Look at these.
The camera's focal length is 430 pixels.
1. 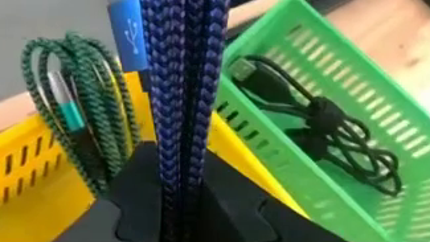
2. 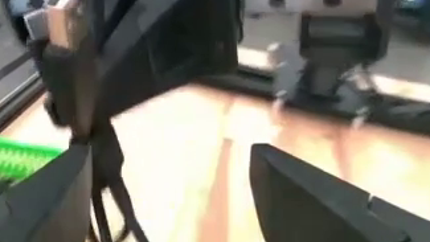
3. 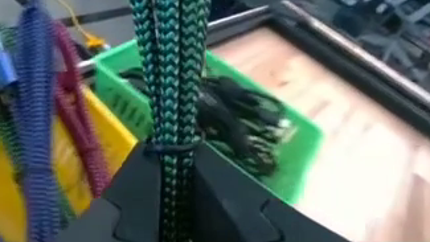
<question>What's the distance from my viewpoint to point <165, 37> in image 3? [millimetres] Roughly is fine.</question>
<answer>82</answer>
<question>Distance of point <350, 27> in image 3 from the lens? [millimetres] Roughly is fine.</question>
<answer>1843</answer>
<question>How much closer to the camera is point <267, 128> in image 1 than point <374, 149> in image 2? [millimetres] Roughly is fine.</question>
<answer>367</answer>
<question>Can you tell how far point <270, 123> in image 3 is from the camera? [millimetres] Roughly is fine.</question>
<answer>323</answer>
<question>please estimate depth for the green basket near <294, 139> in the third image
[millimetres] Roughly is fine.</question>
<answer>347</answer>
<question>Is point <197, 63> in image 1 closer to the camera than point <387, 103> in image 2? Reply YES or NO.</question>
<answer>YES</answer>
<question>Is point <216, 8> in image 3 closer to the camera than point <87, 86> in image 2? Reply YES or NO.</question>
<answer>NO</answer>
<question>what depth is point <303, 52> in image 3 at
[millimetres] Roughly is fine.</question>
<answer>635</answer>
